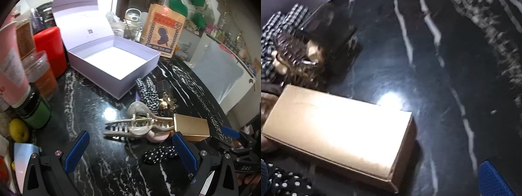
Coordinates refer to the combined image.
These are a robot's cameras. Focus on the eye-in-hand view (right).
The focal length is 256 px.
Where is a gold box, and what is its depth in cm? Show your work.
Pixel: (341, 132)
Endpoints: (328, 166), (352, 99)
Span in pixels = √((352 − 328)² + (166 − 99)²) = 71 px
True span ≈ 4.6 cm
Depth = focal length × true span / span in pixels = 256 × 4.6 / 71 = 16.6 cm
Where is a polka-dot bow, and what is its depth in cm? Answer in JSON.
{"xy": [291, 188], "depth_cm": 15.9}
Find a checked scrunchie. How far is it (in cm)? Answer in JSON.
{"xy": [265, 48], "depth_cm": 21.4}
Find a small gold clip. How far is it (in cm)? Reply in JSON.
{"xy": [299, 53], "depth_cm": 20.8}
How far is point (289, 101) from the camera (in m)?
0.178
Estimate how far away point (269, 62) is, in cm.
21.0
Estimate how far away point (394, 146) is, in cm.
14.2
